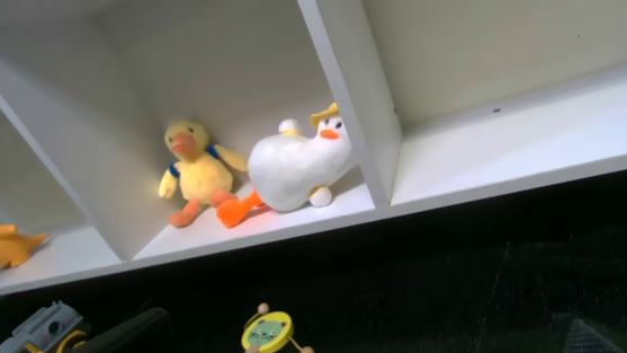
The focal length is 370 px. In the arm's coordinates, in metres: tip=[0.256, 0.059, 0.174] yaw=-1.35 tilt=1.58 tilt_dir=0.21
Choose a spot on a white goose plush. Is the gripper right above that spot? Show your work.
White goose plush: at (295, 162)
Going straight down, the gripper lands: below the picture
Gap right in the picture ≈ -0.068 m
Gap up in the picture ≈ 0.248 m
Picture right, in the arm's axes = (cos(yaw), sin(yaw)) = (cos(-1.35), sin(-1.35)) = (0.219, -0.976)
Picture up, in the arm's axes = (-sin(yaw), cos(yaw)) = (0.976, 0.219)
Move = gap right · picture right + gap up · picture up = -0.068 · (0.219, -0.976) + 0.248 · (0.976, 0.219) = (0.227, 0.121) m
Goal = tip + move = (0.256, 0.059) + (0.227, 0.121) = (0.483, 0.180) m
Length of the move = √(0.227² + 0.121²) = 0.257 m
Lined up (within 0.02 m)? 0.257 ≥ 0.02, so no
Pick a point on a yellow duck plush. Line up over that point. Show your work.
Yellow duck plush: at (194, 168)
Going straight down, the gripper lands: below the picture
Gap right in the picture ≈ -0.221 m
Gap up in the picture ≈ 0.352 m
Picture right, in the arm's axes = (cos(yaw), sin(yaw)) = (cos(-1.35), sin(-1.35)) = (0.219, -0.976)
Picture up, in the arm's axes = (-sin(yaw), cos(yaw)) = (0.976, 0.219)
Move = gap right · picture right + gap up · picture up = -0.221 · (0.219, -0.976) + 0.352 · (0.976, 0.219) = (0.295, 0.293) m
Goal = tip + move = (0.256, 0.059) + (0.295, 0.293) = (0.551, 0.352) m
Length of the move = √(0.295² + 0.293²) = 0.416 m
Lined up already (within 0.02 m)? 0.416 ≥ 0.02, so no
